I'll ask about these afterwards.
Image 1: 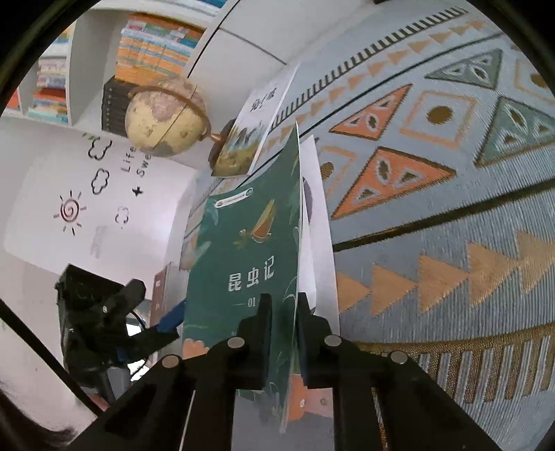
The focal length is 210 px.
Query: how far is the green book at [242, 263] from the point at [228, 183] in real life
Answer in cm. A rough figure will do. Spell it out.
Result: twenty-one centimetres
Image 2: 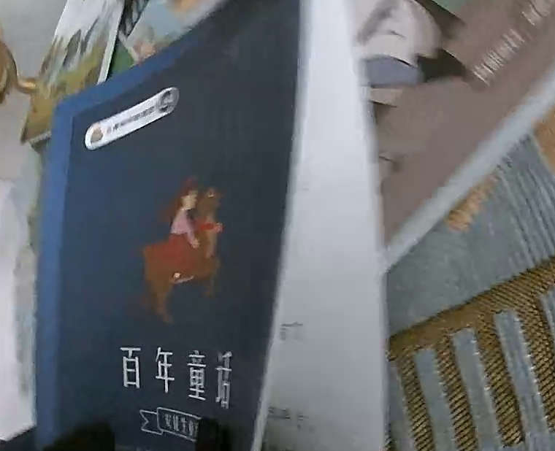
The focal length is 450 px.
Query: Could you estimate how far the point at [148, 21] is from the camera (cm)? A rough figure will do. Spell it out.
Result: twenty-three centimetres
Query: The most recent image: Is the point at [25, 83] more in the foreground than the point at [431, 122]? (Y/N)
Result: N
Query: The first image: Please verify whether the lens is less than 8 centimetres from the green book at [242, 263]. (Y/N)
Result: N
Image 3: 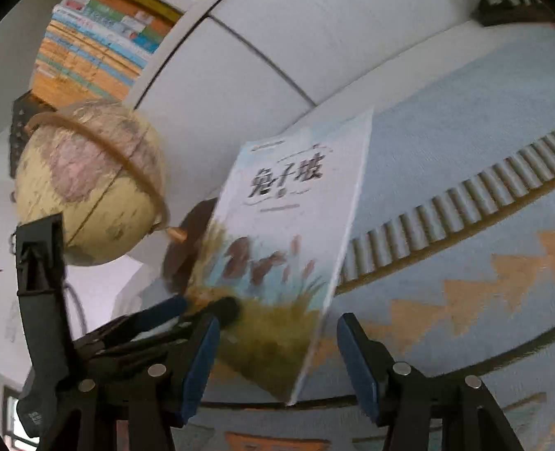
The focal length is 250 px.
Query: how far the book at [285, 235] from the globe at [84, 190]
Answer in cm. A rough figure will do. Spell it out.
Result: seventeen centimetres
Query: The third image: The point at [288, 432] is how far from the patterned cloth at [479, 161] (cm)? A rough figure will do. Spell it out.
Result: eighteen centimetres
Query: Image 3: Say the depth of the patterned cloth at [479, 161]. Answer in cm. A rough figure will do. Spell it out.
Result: ten centimetres
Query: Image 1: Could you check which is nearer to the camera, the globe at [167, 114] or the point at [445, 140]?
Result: the point at [445, 140]
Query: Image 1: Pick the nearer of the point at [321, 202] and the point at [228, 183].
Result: the point at [321, 202]
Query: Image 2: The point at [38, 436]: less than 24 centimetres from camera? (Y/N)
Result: Y
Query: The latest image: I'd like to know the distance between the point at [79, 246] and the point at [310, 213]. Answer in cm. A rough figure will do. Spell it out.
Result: twenty centimetres
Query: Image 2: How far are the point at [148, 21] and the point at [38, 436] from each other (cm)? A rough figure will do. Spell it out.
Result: twenty-three centimetres
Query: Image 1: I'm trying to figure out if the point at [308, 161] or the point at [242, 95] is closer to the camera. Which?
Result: the point at [308, 161]
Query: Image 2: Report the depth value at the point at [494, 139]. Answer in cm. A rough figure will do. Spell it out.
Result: eight centimetres
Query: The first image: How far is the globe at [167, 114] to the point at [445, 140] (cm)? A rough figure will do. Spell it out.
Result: forty centimetres
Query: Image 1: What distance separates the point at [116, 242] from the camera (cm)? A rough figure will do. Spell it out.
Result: one hundred thirty-three centimetres
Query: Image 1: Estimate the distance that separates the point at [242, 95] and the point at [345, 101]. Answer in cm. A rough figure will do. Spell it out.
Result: thirty-seven centimetres
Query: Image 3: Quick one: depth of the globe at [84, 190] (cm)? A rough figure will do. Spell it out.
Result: sixteen centimetres
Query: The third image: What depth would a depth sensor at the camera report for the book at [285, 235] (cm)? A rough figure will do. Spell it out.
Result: eighteen centimetres
